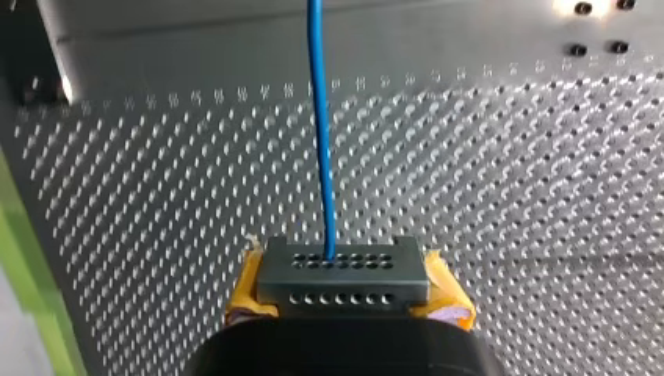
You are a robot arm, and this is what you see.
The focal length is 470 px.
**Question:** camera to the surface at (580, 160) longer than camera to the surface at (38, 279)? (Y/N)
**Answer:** N

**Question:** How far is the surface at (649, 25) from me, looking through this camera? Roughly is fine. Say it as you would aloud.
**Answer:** thirty-five centimetres

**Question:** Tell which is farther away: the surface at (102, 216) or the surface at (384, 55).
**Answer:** the surface at (102, 216)

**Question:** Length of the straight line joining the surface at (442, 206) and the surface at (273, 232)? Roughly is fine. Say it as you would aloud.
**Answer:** sixteen centimetres

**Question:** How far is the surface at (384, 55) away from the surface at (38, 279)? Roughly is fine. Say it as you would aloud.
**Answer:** forty-two centimetres

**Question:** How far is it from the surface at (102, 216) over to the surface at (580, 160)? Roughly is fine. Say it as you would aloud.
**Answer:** forty-four centimetres

